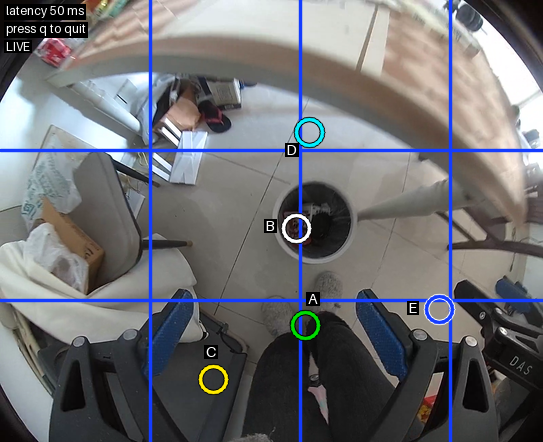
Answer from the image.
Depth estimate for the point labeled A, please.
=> Approx. 32.0 in.
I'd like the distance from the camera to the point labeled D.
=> Approx. 34.3 in.
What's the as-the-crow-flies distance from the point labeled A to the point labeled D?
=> Approx. 33.6 in.
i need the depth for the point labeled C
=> Approx. 20.4 in.
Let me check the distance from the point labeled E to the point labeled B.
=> Approx. 37.0 in.
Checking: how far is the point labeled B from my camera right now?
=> Approx. 29.2 in.
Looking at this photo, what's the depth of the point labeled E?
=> Approx. 32.0 in.
